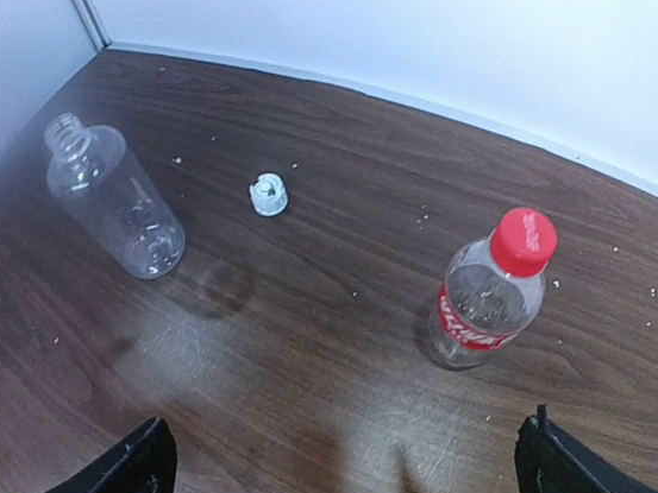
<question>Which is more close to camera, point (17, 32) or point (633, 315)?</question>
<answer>Point (633, 315).</answer>
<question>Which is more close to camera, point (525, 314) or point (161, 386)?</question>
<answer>Point (525, 314).</answer>
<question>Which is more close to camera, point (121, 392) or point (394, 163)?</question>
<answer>Point (121, 392).</answer>
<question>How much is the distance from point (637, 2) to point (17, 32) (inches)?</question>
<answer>33.6 inches.</answer>
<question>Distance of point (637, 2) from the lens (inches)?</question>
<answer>9.4 inches.</answer>
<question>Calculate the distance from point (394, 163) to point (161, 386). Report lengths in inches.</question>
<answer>12.0 inches.</answer>
